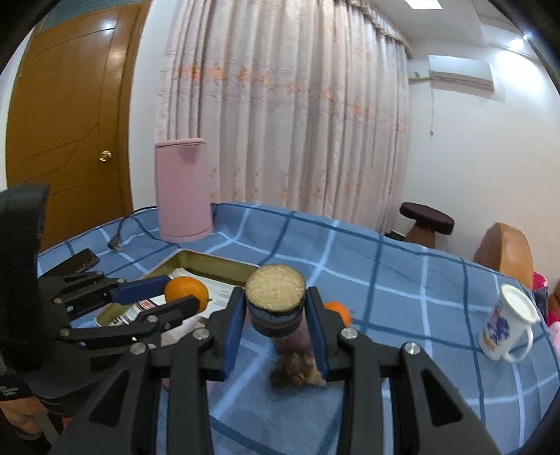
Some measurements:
Looking at the surface at column 394, row 119 and the surface at column 136, row 204, what sits nearer the lens is the surface at column 136, row 204.
Between the surface at column 206, row 69 and the surface at column 145, row 259, the one lying at greater depth is the surface at column 206, row 69.
Seen from the camera, the surface at column 362, row 120 lies at a depth of 149 cm.
Comparing the surface at column 191, row 100 and the surface at column 295, row 205, the smaller distance from the camera belongs to the surface at column 191, row 100.
